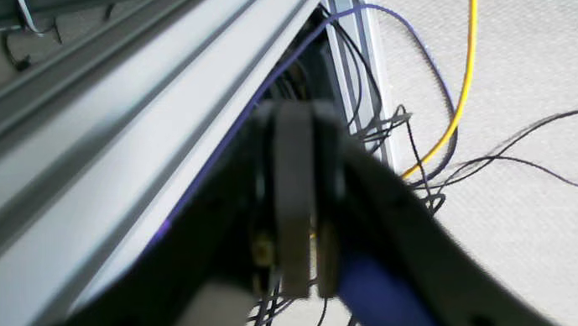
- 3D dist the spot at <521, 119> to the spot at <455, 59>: 12.5 cm.
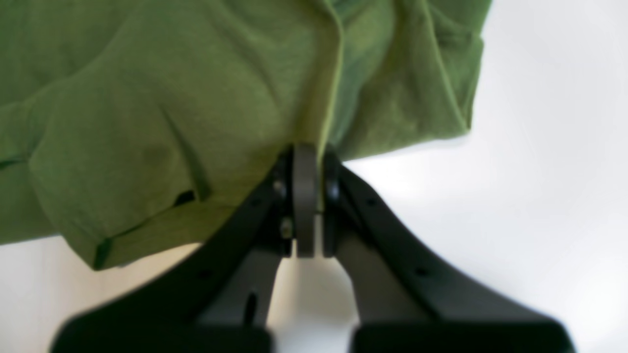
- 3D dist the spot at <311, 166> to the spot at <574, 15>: 15.6 cm.
